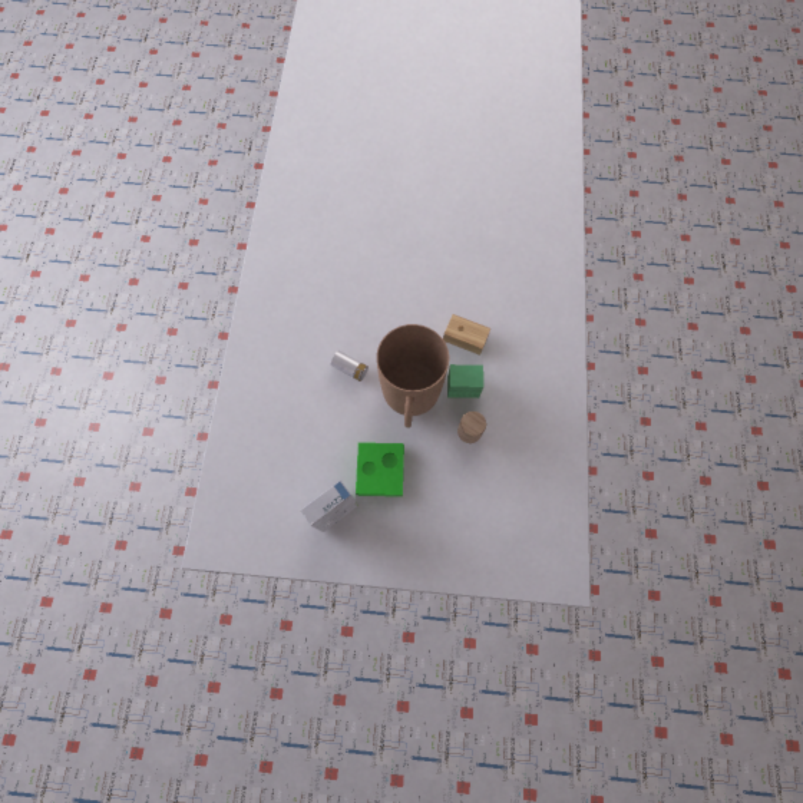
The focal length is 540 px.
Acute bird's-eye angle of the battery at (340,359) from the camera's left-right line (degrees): 30 degrees
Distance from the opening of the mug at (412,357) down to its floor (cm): 12.0 centimetres
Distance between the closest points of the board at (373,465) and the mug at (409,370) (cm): 2.6 centimetres
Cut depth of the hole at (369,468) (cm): 0.4 centimetres
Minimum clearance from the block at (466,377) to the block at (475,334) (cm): 3.6 centimetres
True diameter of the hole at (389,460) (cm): 2.2 centimetres
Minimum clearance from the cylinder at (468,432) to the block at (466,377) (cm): 3.3 centimetres
